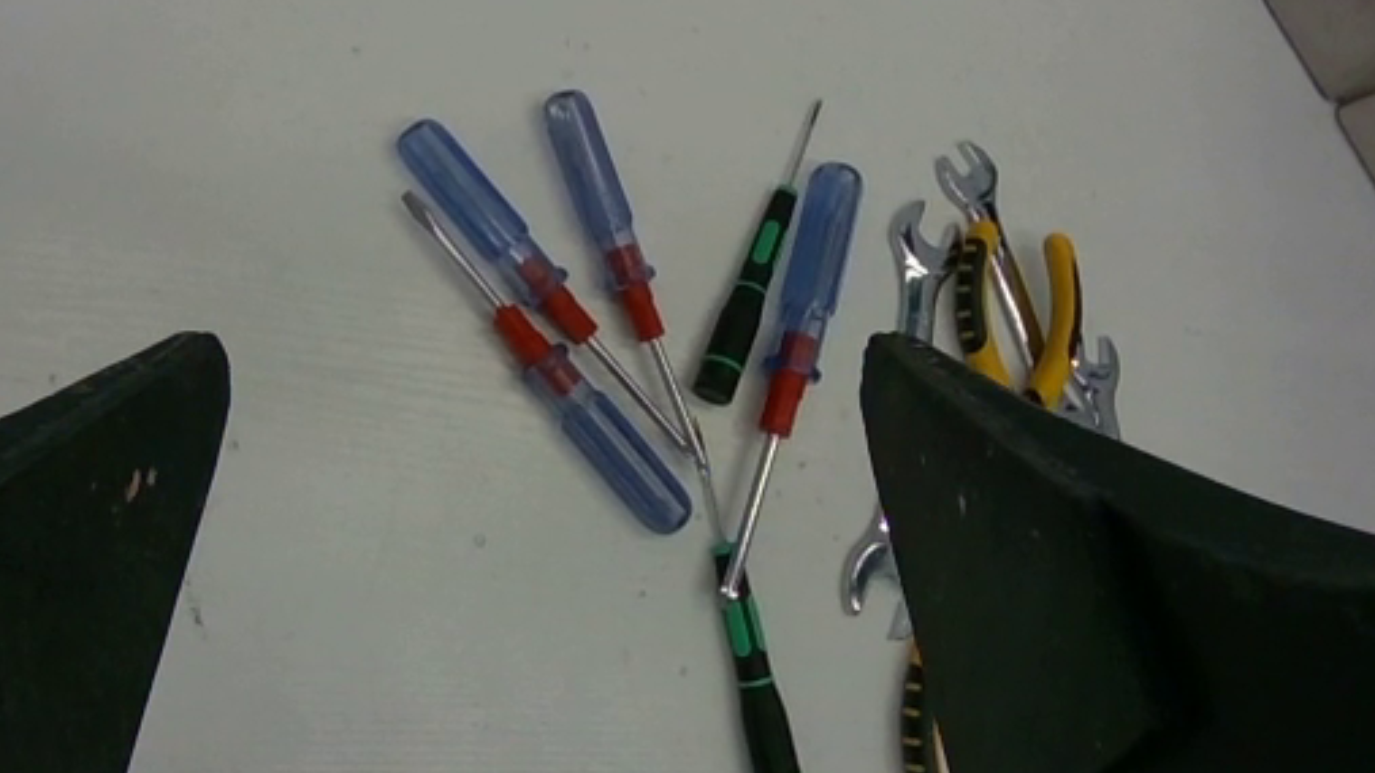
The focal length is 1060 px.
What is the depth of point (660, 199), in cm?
43.1
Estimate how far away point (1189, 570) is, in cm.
6.9
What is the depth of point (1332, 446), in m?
0.518
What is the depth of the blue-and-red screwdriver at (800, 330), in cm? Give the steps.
True size ≈ 17.8 cm
Edges: (738, 595), (840, 165)
Size in the image = √((840 - 738)² + (595 - 165)²) = 442 px
Distance = focal length · true size / size in the image = 1060 · 17.8 / 442 = 42.7 cm
